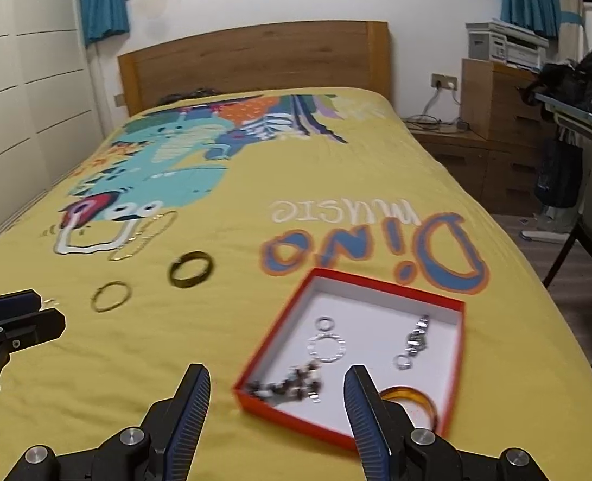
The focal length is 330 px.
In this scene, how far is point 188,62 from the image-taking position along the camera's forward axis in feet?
5.462

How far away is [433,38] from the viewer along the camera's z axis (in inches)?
61.09

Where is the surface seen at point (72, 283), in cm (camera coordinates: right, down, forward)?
(-40.2, 6.5, 50.3)

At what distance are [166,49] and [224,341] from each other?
74.18 inches

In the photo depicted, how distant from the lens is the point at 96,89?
5.817ft

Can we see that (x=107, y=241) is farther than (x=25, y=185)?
No

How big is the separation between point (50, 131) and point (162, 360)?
5.659 ft

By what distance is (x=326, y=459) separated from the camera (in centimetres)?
25.1

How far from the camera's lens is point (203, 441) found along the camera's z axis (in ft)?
0.892

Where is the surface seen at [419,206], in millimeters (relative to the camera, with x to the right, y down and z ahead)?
(248, -74, 644)

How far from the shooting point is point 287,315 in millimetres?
386

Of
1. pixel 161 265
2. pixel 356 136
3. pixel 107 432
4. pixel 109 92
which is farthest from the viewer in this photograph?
pixel 109 92

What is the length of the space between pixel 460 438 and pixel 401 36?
76.24 inches

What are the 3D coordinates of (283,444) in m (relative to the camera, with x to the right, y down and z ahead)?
(-0.010, 0.188, 0.268)

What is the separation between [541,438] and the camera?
229 millimetres

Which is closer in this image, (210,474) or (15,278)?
(210,474)

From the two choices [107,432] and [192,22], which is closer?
[107,432]

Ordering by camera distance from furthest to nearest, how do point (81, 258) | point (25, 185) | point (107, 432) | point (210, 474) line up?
1. point (25, 185)
2. point (81, 258)
3. point (107, 432)
4. point (210, 474)

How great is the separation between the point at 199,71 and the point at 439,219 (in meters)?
1.649

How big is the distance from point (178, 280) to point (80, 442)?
0.276m

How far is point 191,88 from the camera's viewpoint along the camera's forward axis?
1741mm

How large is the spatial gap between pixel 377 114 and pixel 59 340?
136.1cm

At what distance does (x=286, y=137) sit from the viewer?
44.55 inches
